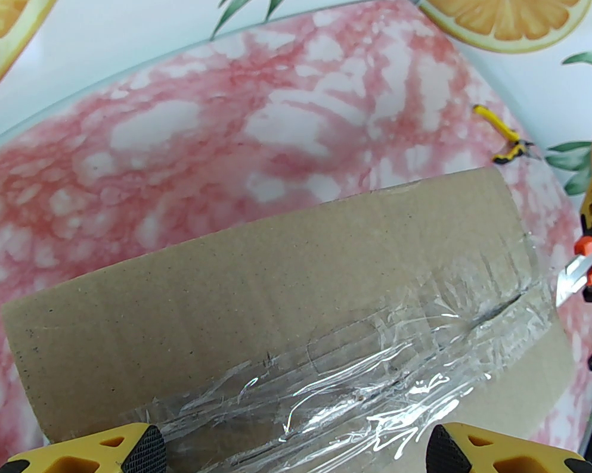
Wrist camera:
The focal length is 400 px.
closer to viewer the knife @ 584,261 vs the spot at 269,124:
The knife @ 584,261.
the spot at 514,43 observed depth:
55cm.
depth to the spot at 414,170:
41cm.
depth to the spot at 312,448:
11cm.
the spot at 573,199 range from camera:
63cm.
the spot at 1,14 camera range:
17cm.
